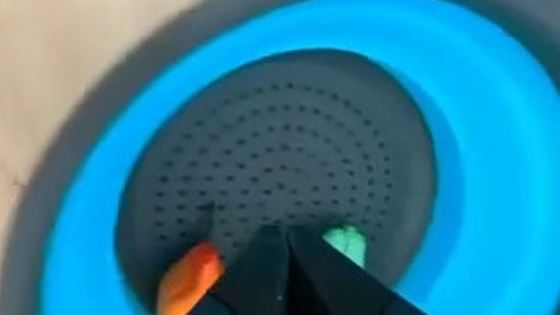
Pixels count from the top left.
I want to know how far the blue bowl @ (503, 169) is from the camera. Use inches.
8.4 inches.

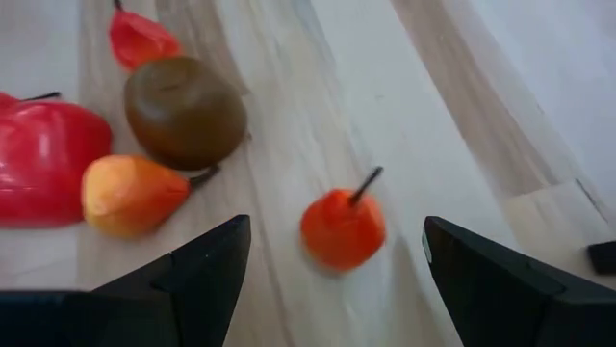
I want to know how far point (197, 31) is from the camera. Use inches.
6.8 inches.

